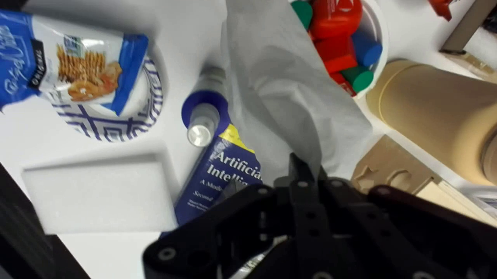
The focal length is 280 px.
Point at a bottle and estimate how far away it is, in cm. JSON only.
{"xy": [435, 104], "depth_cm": 28.7}
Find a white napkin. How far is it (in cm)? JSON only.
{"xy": [296, 114], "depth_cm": 16.2}
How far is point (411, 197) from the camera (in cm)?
11.7
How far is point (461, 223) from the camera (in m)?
0.100
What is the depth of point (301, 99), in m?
0.161
